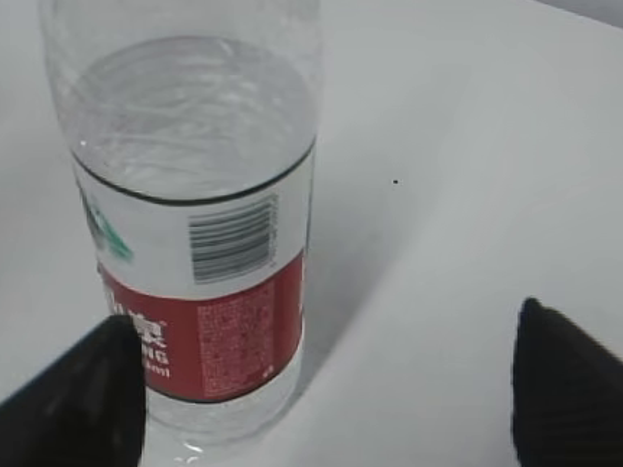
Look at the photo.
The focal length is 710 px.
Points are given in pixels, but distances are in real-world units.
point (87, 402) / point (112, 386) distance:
0.9 cm
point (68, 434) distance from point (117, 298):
9.5 cm
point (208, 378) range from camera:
19.5 cm
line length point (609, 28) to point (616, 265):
19.5 cm
